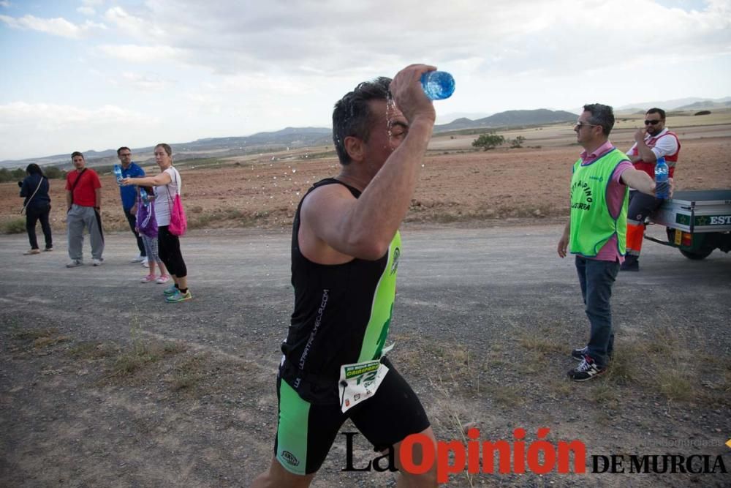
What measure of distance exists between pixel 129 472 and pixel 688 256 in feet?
25.3

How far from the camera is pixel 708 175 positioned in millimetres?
17312

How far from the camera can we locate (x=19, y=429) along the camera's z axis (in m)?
3.74

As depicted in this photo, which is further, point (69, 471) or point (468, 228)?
point (468, 228)

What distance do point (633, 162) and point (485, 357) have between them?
445 centimetres

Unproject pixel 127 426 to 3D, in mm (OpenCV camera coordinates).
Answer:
(-1809, 1389, 3670)

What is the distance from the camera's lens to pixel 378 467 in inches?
115

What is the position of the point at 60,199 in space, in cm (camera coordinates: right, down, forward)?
(-1686, -246, 2667)

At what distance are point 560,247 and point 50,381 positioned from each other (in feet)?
16.1

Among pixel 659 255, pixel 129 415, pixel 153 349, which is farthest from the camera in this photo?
pixel 659 255

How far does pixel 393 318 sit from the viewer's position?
18.1 feet

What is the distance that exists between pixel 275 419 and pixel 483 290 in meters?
3.48

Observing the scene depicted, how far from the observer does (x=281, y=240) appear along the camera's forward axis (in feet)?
34.2

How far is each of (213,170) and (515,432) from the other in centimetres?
4887

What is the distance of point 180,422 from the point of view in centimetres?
368

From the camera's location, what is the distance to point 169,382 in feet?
14.1

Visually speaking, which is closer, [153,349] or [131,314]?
[153,349]

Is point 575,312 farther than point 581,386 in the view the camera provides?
Yes

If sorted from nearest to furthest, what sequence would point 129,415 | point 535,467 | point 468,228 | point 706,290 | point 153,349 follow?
point 535,467
point 129,415
point 153,349
point 706,290
point 468,228

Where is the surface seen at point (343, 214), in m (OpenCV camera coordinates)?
(-0.07, -0.09, 1.50)

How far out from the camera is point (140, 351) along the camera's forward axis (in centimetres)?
483

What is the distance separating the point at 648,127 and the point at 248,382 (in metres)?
6.32

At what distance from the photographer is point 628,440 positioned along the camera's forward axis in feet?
10.4
